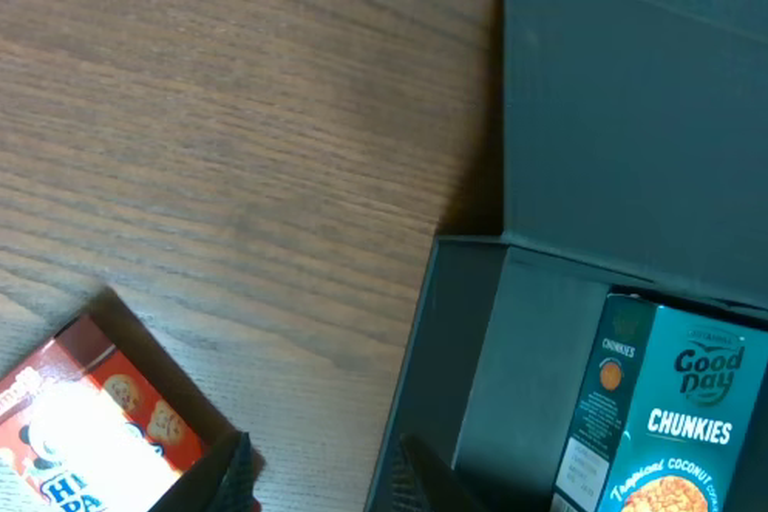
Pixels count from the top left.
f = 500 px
### Tell me how much farther the gripper must advance to line up with the box at pixel (677, 362). Use cm.
15.4 cm

### Is the box at pixel (677, 362) positioned to the left or right of the gripper in this frame?
right

